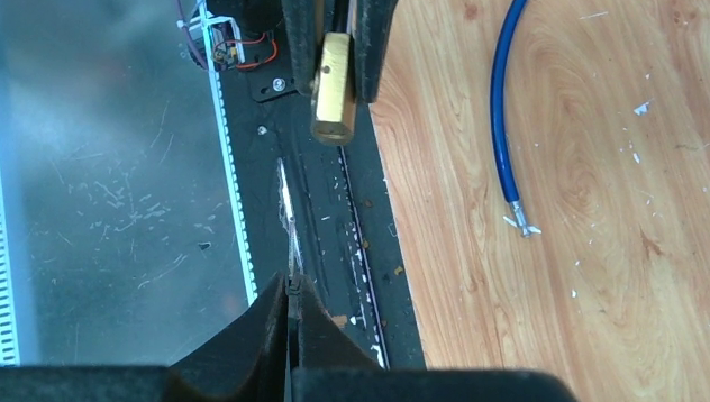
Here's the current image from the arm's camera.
In the real scene, pixel (412, 318) and pixel (442, 29) are separated by 0.280 metres, point to point.
Relative to the camera, pixel (412, 318) sits at a depth of 0.464 metres.
Of the two, pixel (319, 336) and pixel (278, 188), the one nearest the camera is pixel (319, 336).
Seen from the camera, pixel (110, 221) lies at a depth of 0.555 metres.
Along the camera's viewing axis, pixel (644, 136) is 0.430 metres out.
Pixel (442, 29) sits 0.484 metres from the camera.
